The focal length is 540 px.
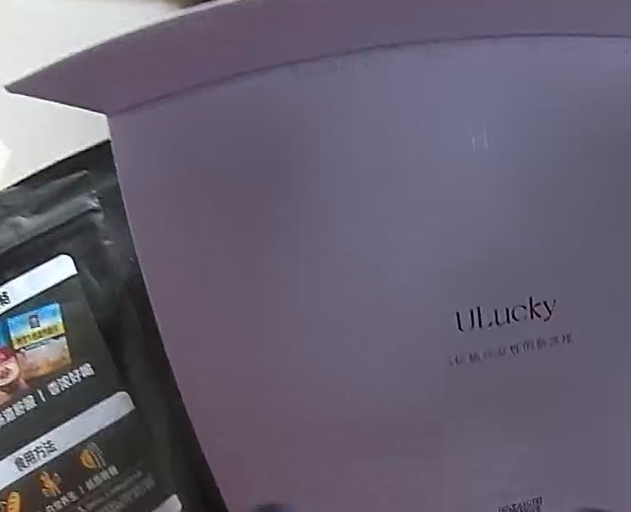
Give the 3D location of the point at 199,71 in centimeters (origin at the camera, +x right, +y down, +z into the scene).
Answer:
(-3.2, -5.0, 13.6)

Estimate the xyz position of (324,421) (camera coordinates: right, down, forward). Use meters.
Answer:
(0.002, 0.055, 0.172)

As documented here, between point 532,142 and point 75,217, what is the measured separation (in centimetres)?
15.7

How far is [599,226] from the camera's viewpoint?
0.154 m

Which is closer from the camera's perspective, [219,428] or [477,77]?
[477,77]

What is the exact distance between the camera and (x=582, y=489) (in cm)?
17.9

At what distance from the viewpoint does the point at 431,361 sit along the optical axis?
166mm

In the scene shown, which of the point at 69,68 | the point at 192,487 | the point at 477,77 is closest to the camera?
the point at 69,68

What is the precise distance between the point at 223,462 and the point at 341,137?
115 mm

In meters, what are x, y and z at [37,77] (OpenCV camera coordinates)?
(-0.060, -0.041, 0.099)

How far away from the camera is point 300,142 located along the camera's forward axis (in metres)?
0.151

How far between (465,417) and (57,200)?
16.8cm

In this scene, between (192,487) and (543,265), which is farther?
(192,487)

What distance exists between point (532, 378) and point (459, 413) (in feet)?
0.092

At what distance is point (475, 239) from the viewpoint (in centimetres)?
15.6

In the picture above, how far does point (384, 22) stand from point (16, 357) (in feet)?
0.516

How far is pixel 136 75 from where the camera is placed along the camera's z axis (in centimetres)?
12.4

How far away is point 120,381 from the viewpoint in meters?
0.183

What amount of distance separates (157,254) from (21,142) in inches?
15.25

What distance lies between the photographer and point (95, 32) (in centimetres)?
58.7

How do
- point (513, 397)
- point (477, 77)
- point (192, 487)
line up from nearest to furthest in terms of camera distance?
point (477, 77) < point (513, 397) < point (192, 487)

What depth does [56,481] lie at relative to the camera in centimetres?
16.6

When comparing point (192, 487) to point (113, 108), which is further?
point (192, 487)
